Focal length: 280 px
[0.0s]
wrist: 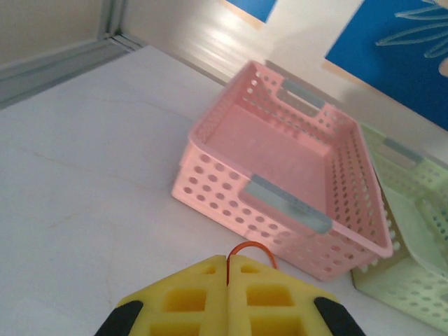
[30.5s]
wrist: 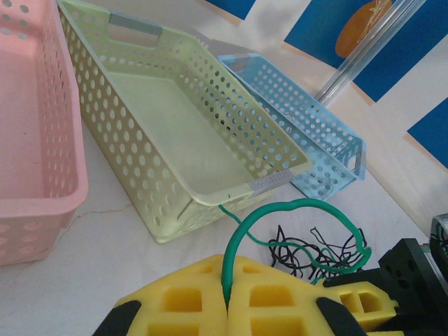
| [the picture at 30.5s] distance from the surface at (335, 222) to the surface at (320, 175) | 0.09 meters |
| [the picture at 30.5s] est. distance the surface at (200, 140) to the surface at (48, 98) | 0.19 meters |
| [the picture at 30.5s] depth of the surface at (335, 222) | 0.45 meters |
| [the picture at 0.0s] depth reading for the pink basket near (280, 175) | 0.39 meters |
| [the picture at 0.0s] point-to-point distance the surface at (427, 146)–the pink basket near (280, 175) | 0.36 meters |
